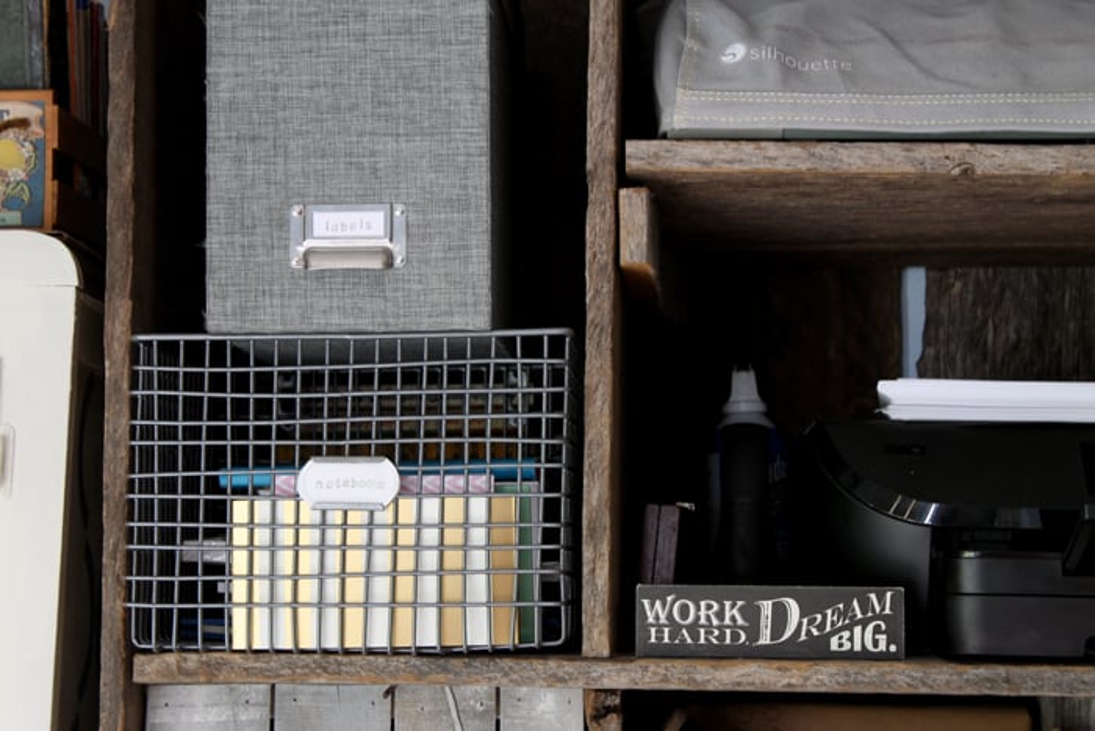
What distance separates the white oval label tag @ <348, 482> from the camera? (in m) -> 1.475
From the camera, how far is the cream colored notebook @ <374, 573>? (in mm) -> 1471
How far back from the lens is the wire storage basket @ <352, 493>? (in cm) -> 147.5
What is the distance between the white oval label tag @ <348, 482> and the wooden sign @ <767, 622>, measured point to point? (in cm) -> 33.0
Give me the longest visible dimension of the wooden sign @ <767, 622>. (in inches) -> 7.8
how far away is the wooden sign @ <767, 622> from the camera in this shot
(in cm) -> 145.7
